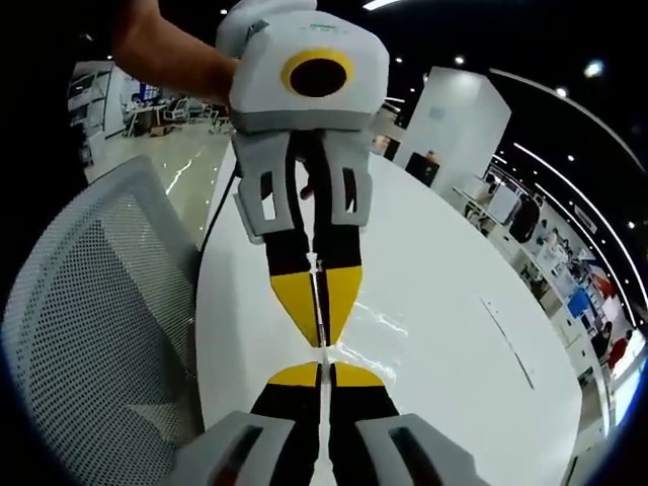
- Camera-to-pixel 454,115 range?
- 1942mm
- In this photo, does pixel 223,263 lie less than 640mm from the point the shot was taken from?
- Yes
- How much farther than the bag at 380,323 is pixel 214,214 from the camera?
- 62mm
